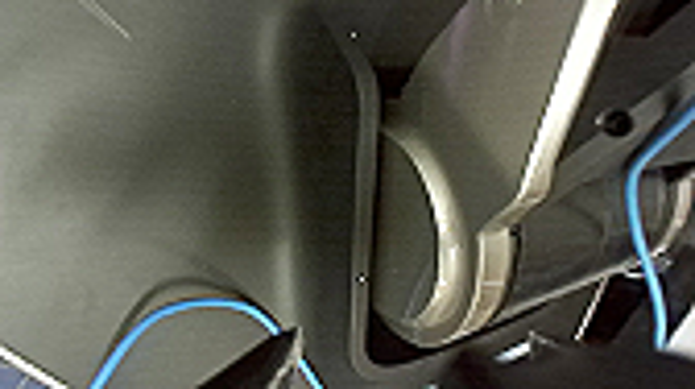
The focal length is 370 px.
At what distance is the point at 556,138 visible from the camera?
0.122 meters

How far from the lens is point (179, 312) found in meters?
0.187

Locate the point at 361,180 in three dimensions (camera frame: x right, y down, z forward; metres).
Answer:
(0.009, -0.011, 0.175)

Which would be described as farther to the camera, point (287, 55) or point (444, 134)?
point (287, 55)

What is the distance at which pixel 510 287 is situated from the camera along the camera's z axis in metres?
0.159

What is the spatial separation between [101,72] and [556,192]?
186 mm

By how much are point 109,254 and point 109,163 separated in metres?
0.042

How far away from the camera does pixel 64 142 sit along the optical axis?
0.503ft

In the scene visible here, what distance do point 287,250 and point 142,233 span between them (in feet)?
0.233

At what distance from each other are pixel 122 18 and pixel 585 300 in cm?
43.8

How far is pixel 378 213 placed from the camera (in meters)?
0.187

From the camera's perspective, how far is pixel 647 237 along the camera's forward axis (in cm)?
20.6

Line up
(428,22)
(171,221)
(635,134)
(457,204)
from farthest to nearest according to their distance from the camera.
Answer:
(428,22) → (171,221) → (457,204) → (635,134)

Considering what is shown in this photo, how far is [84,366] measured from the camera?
0.173 meters

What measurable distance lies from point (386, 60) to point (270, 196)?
121 mm

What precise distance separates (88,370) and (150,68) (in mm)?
143

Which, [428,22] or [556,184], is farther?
[428,22]

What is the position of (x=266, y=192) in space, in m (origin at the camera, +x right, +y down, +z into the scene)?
(-0.040, -0.006, 0.194)

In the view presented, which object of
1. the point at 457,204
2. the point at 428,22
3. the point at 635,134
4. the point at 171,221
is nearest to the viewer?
the point at 635,134

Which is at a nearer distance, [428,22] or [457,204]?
[457,204]

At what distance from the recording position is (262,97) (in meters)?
0.183

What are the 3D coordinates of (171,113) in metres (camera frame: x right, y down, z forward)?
(-0.078, -0.041, 0.169)

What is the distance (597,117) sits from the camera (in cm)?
11.7
